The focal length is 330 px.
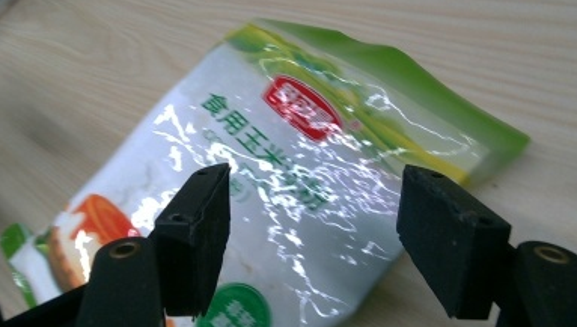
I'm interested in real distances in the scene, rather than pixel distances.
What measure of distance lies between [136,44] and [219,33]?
0.072m

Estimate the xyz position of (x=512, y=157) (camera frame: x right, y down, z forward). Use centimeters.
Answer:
(10.0, -0.3, 14.7)

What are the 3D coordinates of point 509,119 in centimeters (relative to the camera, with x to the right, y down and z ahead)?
(10.3, -2.0, 15.4)

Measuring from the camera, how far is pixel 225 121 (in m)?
0.147

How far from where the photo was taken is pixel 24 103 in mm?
257

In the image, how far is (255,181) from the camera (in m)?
0.139

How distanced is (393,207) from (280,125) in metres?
0.058

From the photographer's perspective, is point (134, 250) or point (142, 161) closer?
point (134, 250)

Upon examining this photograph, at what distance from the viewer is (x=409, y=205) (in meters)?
0.092

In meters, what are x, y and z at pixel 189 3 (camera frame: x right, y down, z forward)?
(-0.079, -0.126, 0.256)

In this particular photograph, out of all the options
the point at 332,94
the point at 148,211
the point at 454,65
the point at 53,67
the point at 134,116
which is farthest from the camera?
the point at 53,67

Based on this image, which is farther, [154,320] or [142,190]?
[142,190]

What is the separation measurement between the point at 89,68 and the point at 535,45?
0.295 m

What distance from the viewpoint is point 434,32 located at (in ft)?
0.608

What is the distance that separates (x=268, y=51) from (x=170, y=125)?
0.192 ft

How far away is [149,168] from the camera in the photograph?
0.443ft

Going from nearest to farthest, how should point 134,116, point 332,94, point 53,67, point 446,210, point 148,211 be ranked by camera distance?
point 446,210 < point 148,211 < point 332,94 < point 134,116 < point 53,67

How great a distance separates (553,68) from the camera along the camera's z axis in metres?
0.159

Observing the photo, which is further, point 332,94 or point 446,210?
point 332,94

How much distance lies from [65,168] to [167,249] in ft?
0.641

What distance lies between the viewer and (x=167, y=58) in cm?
23.5

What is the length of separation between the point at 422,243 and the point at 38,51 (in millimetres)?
345

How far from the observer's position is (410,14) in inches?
7.68
